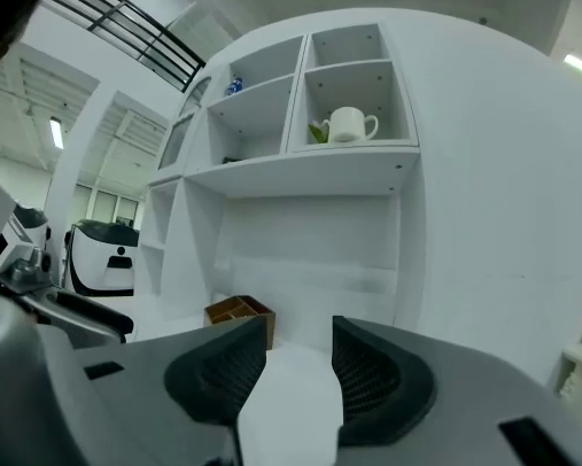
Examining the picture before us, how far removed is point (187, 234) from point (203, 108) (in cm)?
50.6

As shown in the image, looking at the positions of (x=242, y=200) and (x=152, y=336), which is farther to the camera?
(x=242, y=200)

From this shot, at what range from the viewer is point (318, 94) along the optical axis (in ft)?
1.584

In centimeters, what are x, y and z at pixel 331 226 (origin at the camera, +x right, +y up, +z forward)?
(13.5, 2.1, 57.1)

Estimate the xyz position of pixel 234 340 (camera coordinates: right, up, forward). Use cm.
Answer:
(-2.5, -4.6, 6.7)

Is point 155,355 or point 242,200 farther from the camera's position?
point 242,200

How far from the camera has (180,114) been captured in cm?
66.7

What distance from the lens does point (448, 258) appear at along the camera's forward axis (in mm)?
225

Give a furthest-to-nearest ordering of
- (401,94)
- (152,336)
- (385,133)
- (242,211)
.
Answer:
(242,211) → (385,133) → (152,336) → (401,94)

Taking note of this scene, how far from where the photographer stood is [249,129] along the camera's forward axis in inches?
27.84

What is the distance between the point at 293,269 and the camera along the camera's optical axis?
605 millimetres

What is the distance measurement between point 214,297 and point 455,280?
794 millimetres

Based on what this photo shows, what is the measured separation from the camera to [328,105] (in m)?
0.521

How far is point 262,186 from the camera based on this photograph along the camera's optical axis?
1.884ft

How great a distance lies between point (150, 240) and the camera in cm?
66.4

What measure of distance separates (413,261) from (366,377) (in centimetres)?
32.3

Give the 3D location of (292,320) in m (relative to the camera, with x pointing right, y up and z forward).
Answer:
(0.002, -0.294, 0.545)

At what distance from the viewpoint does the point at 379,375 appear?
2.26 inches

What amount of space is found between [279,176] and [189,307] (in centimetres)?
57.3

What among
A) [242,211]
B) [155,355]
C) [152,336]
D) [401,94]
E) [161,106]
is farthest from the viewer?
[161,106]

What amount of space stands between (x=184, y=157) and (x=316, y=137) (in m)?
0.466

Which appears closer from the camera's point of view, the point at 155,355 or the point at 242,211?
the point at 155,355

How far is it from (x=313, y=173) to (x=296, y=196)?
210mm
